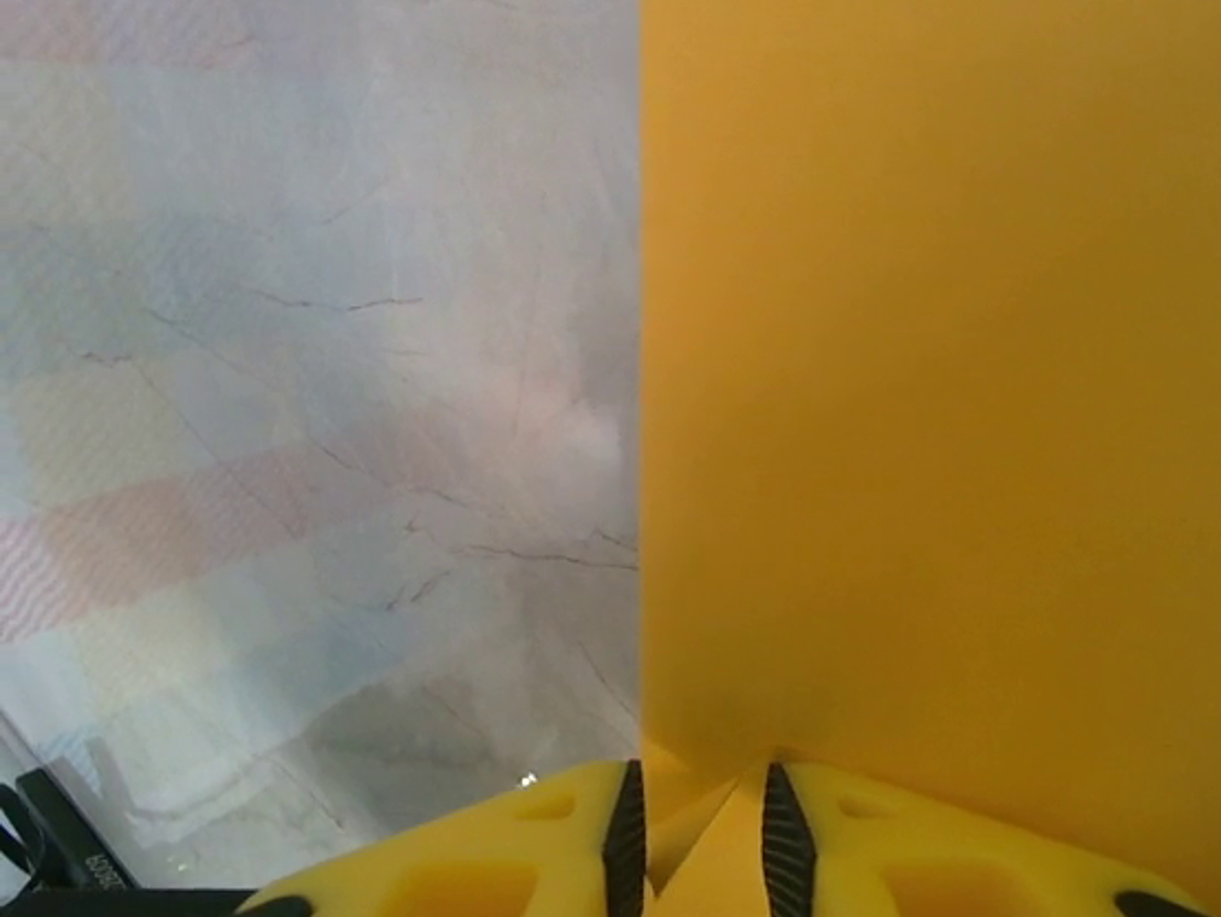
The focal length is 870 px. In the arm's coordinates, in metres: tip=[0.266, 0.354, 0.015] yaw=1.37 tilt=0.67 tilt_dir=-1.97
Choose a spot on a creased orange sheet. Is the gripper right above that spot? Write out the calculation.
Creased orange sheet: at (1025, 380)
Going straight down, the gripper lands at: (733, 781)
Error right in the image: about 0.027 m
Error up in the image: about 0.049 m
Image right, in the arm's axes = (cos(yaw), sin(yaw)) = (cos(1.37), sin(1.37)) = (0.199, 0.980)
Image up, in the arm's axes = (-sin(yaw), cos(yaw)) = (-0.980, 0.199)
Move = error right * image right + error up * image up = 0.027 * (0.199, 0.980) + 0.049 * (-0.980, 0.199) = (-0.043, 0.036) m
New position = tip + move = (0.266, 0.354) + (-0.043, 0.036) = (0.223, 0.390) m
Distance to move = sqrt((-0.043)^2 + 0.036^2) = 0.056 m
Lined up (within 0.02 m)? 0.056 >= 0.02, so no
